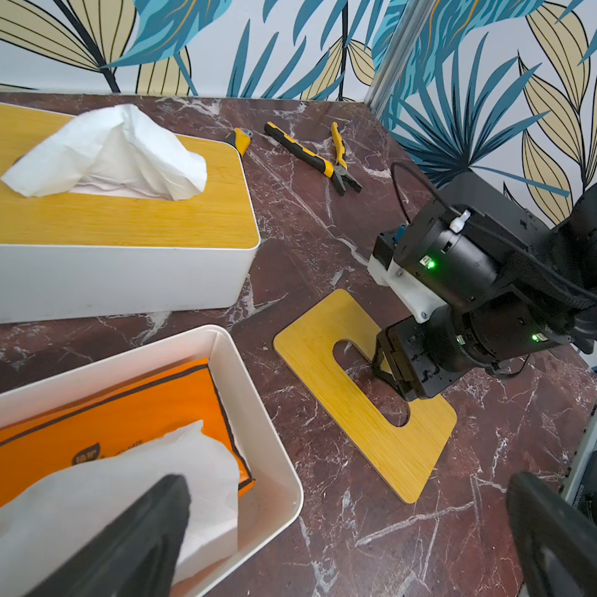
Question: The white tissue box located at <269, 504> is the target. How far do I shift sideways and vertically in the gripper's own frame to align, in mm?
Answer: 49mm left / 118mm down

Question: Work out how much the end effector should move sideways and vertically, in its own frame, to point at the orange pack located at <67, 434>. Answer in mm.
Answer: 154mm left / 58mm down

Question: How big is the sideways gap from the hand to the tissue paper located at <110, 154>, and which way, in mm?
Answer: 158mm left

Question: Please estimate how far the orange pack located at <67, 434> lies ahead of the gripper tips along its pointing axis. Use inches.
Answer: about 2.8in

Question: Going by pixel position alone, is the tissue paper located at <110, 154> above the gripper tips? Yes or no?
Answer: yes

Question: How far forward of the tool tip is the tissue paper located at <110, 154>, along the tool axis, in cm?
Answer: about 17.8cm

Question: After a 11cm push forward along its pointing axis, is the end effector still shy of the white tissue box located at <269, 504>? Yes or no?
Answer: no

